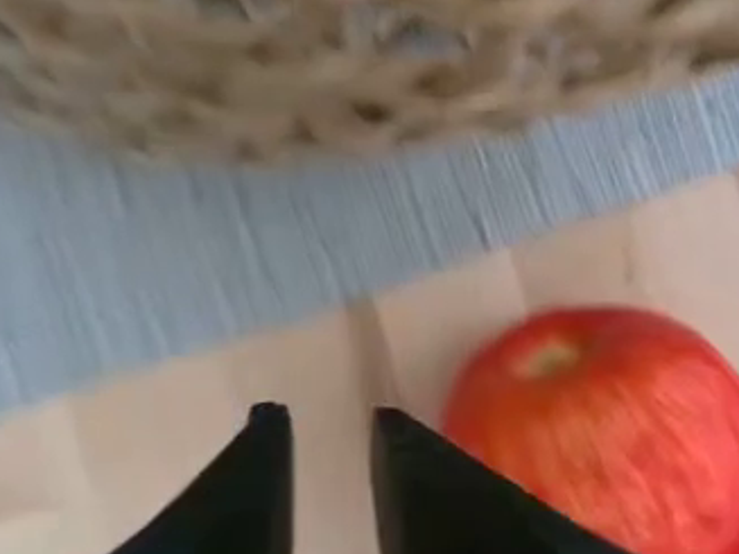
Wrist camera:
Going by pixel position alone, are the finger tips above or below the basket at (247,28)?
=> Below.
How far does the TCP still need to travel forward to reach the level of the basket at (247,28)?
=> About 0.5 inches.
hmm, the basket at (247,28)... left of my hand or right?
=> Left.
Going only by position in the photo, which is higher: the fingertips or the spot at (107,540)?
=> The fingertips.
